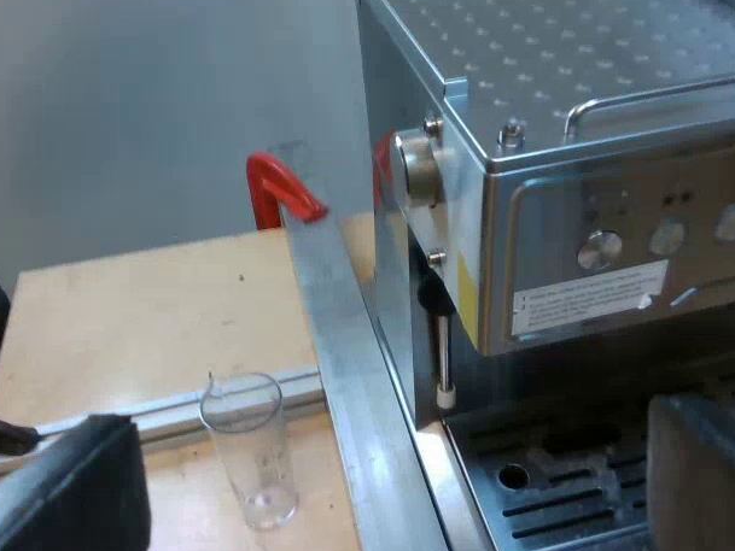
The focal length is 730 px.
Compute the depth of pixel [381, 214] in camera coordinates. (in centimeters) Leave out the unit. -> 50.8
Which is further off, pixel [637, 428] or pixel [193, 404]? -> pixel [193, 404]
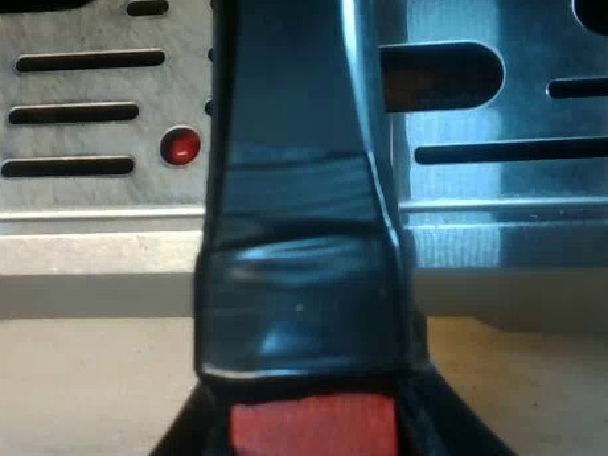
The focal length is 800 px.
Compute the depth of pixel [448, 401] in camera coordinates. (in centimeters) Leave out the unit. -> 9.2
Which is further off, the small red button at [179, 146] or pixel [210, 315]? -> small red button at [179, 146]
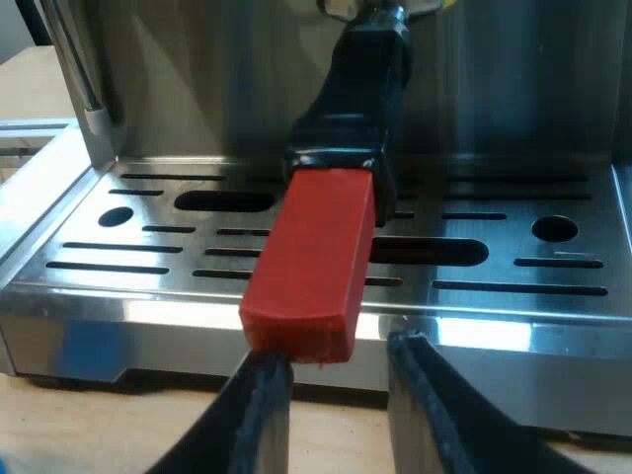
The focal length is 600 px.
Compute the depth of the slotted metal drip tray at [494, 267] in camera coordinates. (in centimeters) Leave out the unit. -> 25.3
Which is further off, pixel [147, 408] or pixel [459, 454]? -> pixel [147, 408]
